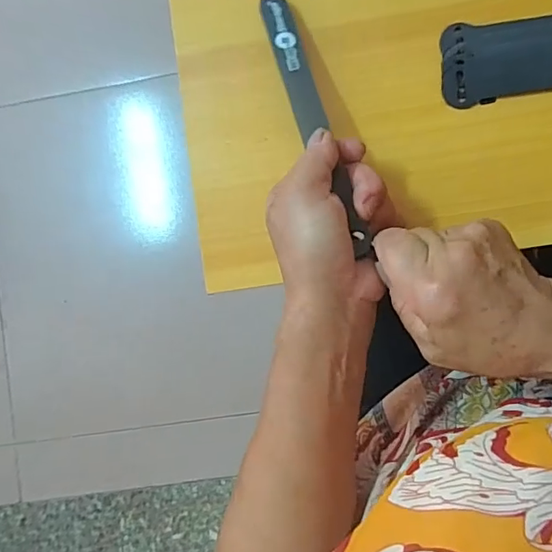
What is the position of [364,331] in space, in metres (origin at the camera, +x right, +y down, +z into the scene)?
(0.052, 0.032, 0.287)

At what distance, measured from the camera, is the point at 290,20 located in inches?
13.38

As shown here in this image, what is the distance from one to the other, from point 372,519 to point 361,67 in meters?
0.277

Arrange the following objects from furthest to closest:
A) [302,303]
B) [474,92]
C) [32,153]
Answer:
[32,153], [474,92], [302,303]

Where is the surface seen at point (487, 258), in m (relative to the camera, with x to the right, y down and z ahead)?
(0.107, -0.009, 0.241)

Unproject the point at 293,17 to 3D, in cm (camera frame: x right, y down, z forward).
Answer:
(1.4, -17.8, 34.2)

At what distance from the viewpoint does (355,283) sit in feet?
0.902

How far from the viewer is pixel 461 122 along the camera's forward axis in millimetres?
323

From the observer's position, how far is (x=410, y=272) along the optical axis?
24.5cm

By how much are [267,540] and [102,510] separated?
766 millimetres

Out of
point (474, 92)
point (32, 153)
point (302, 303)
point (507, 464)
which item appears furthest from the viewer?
point (32, 153)

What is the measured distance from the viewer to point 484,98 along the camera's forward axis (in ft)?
1.044

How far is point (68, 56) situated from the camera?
3.558ft

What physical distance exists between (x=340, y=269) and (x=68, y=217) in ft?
2.618

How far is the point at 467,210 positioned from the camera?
0.326 metres

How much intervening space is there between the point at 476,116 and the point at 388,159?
0.212ft

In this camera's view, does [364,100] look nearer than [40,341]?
Yes

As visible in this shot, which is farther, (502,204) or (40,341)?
(40,341)

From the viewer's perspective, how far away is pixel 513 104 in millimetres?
313

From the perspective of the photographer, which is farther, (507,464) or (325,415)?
(325,415)

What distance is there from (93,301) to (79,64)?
50.9 centimetres

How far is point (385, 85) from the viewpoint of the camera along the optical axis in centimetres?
33.5

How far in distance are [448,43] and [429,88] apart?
0.106ft
